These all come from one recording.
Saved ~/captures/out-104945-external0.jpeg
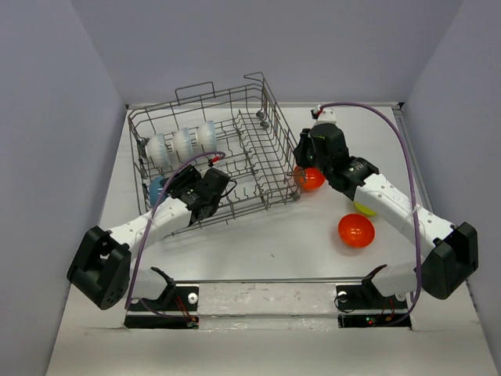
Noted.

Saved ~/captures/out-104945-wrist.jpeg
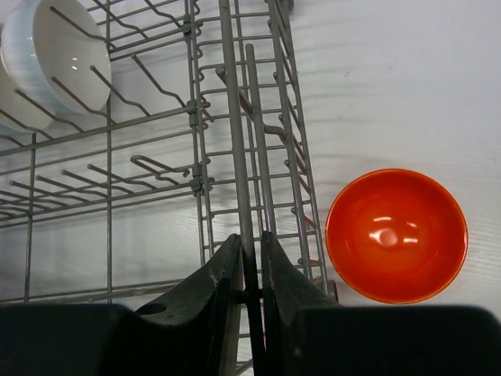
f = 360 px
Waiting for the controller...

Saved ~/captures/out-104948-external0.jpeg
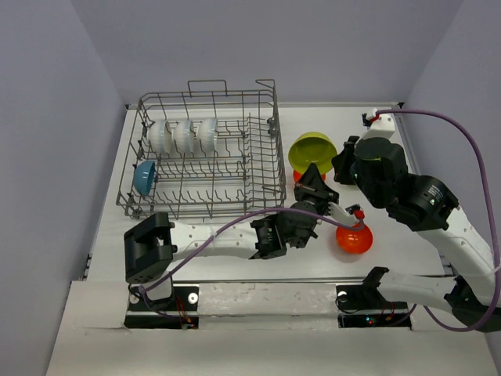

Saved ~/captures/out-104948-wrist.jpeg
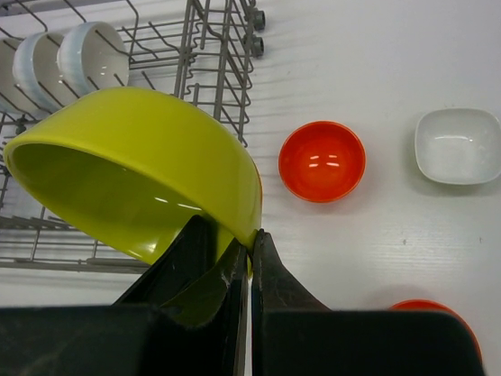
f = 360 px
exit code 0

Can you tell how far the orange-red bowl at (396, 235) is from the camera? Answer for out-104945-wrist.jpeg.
Estimated at 31.8 centimetres.
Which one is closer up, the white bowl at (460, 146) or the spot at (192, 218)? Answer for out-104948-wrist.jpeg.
It looks like the spot at (192, 218) is nearer.
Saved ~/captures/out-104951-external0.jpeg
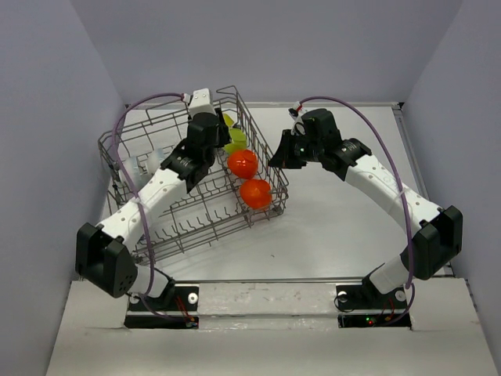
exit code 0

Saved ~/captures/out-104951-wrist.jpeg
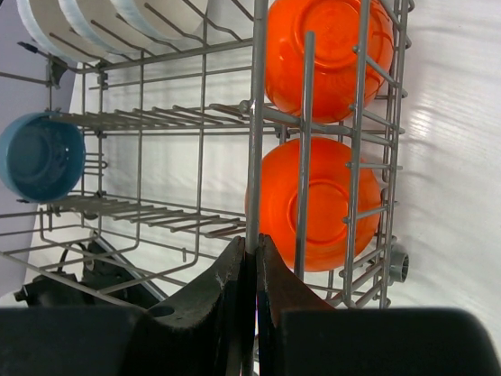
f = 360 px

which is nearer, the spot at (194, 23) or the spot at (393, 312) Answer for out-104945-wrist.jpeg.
The spot at (393, 312) is the nearer one.
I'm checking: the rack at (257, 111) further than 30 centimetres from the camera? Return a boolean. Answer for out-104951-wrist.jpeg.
False
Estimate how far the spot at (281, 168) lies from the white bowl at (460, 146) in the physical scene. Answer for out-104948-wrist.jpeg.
roughly 23.9 centimetres
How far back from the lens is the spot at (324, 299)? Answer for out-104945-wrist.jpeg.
8.0 centimetres, roughly.
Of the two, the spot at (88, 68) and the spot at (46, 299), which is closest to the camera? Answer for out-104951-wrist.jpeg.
The spot at (46, 299) is closer to the camera.
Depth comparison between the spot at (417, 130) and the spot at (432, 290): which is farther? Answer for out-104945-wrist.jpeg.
It's the spot at (417, 130).
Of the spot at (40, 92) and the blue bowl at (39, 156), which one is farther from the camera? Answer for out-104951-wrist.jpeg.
Farther: the spot at (40, 92)
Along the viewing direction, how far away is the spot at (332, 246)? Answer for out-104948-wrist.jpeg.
Close to 47.7 centimetres.
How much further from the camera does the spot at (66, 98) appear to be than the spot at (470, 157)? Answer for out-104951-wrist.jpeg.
I'd say 26.8 centimetres.
